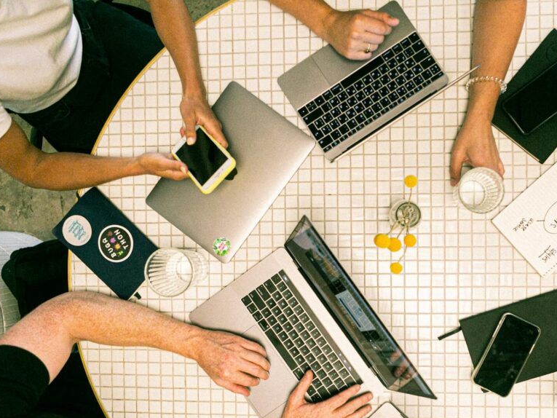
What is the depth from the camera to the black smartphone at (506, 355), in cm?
107.2
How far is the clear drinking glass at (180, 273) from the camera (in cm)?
114.6
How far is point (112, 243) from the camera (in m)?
1.184
